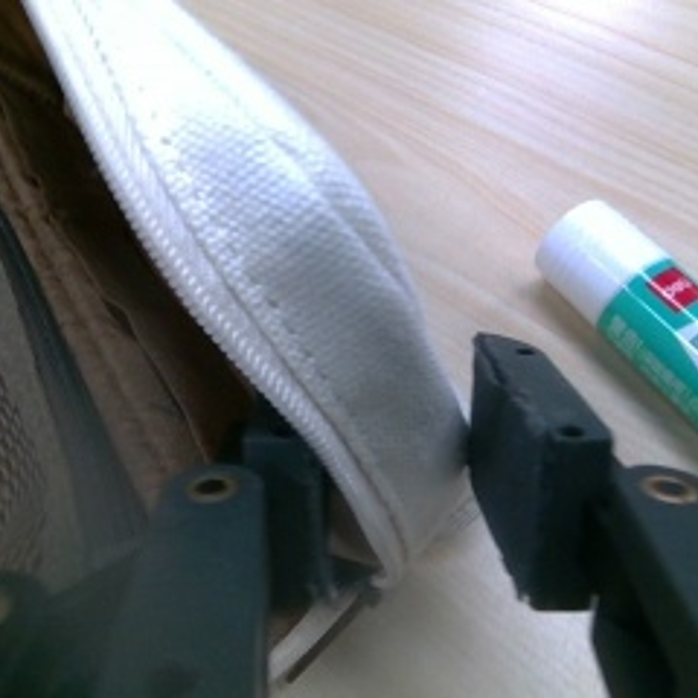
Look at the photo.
[INFO] true width of the white lid at column 597, row 251: 2.5 cm
